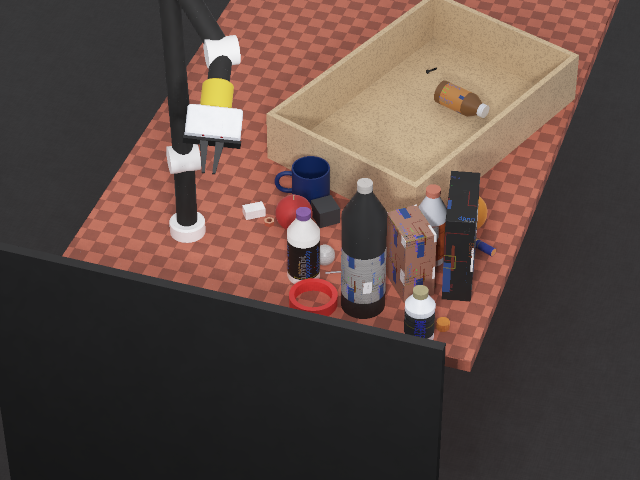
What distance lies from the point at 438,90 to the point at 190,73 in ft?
1.894

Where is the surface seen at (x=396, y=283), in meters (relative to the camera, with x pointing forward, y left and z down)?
(4.105, -0.153, 0.087)

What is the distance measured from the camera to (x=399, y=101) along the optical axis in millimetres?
4600

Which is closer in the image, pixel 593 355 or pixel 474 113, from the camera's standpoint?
pixel 474 113

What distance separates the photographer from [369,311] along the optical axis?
4.045m

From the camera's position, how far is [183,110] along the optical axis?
159.66 inches

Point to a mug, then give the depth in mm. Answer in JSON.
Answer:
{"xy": [307, 178], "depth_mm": 4360}

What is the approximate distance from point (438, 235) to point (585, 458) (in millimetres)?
942

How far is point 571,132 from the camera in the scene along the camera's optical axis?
5763 mm

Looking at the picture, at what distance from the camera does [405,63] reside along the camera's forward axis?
4.711m

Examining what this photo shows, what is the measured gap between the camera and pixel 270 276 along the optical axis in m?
4.153

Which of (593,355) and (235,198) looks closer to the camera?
(235,198)

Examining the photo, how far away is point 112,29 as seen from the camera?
20.187 ft

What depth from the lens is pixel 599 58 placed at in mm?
6036

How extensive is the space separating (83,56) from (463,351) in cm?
240.5

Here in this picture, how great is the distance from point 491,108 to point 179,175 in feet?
2.686

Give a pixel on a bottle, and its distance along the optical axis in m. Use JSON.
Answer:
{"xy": [460, 100], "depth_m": 4.528}

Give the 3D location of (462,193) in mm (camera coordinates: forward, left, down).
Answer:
(4029, -280, -92)

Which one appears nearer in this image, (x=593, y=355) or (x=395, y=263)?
(x=395, y=263)
